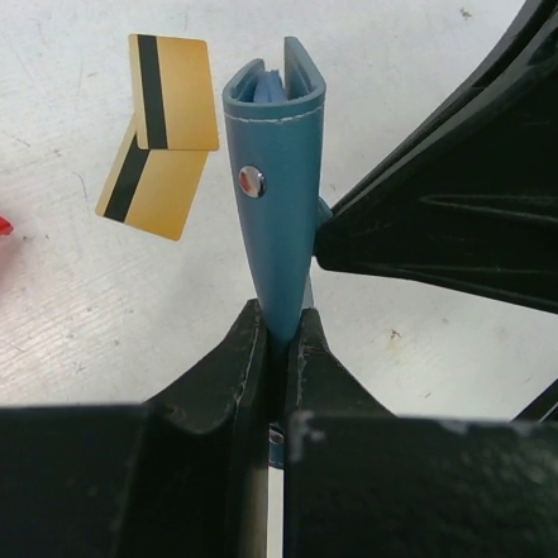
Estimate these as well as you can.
**Could you tell me the width of the gold credit card at (172, 89)? [centimeters] Leave out the unit.**
5.3

**How far is the gold credit card at (172, 89) from me, looking through this camera? [centimeters] Leave out the unit.**
33.9

